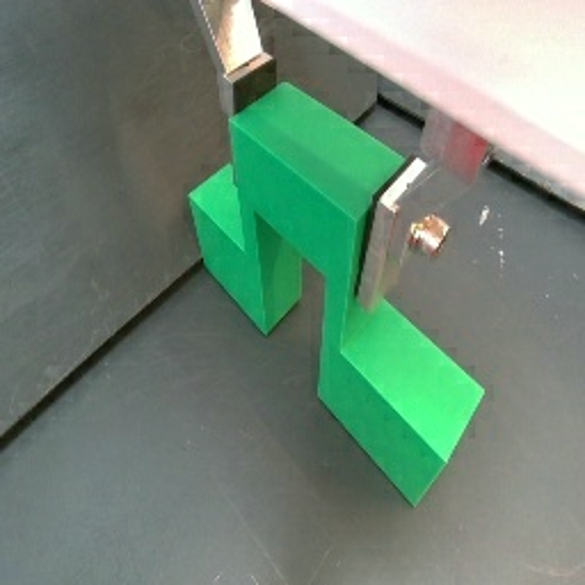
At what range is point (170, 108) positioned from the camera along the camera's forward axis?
21.8 cm

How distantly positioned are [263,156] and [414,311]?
12.4 centimetres

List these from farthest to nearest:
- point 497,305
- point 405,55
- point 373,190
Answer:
point 497,305 > point 373,190 > point 405,55

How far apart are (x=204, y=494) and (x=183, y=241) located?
113 mm

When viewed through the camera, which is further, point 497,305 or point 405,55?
point 497,305

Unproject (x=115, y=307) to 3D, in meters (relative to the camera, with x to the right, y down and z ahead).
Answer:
(-0.097, 0.005, 0.203)

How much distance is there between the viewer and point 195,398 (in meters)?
0.192

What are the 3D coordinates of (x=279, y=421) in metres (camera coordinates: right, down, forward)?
(-0.003, 0.049, 0.185)

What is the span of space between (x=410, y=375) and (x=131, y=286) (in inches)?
6.13

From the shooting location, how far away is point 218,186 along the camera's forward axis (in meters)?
0.216

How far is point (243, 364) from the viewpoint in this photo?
20.2 centimetres

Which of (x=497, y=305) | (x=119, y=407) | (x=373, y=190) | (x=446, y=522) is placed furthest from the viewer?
(x=497, y=305)

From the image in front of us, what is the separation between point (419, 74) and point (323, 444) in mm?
141

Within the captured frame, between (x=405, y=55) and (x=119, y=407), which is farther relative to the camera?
(x=119, y=407)

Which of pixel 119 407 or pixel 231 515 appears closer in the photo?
pixel 231 515

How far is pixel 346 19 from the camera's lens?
76mm

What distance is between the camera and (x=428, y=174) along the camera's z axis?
0.337ft

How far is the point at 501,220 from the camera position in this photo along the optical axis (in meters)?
0.249

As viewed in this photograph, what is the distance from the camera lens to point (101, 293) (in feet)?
0.652

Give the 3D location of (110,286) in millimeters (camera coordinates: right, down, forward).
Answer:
(-99, -4, 201)

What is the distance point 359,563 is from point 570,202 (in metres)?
0.230

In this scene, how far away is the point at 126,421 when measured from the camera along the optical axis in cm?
18.8

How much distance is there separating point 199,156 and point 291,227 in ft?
0.354
